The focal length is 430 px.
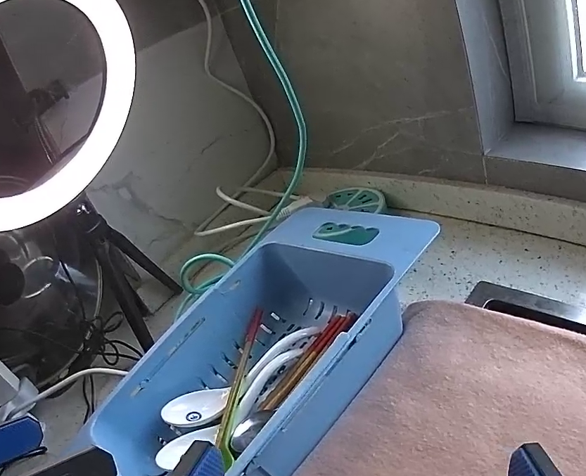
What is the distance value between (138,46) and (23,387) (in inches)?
18.23

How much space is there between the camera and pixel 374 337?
1.040 ft

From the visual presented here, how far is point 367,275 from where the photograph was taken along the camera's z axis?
1.193ft

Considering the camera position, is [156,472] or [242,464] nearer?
[242,464]

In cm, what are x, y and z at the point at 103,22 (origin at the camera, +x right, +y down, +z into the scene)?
(-19.3, -22.2, 36.8)

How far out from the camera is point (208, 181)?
630mm

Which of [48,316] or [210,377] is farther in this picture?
[48,316]

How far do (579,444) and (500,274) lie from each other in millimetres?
222

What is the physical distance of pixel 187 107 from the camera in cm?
58.3

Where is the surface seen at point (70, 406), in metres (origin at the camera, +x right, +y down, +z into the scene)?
(-0.303, 0.201, 0.491)

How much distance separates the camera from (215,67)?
597 mm

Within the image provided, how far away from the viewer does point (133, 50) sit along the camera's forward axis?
1.312 feet

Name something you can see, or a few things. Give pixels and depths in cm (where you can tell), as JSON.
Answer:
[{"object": "blue slotted basket", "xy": [383, 299], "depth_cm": 30.6}, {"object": "lit ring light", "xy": [13, 93]}, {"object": "metal spoon", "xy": [250, 432]}]

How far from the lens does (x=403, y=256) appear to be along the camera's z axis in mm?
338

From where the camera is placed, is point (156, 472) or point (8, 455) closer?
point (8, 455)

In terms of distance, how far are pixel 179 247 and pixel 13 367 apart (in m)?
0.331

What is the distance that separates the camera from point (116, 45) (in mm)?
388

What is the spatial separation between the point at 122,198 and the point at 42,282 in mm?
235
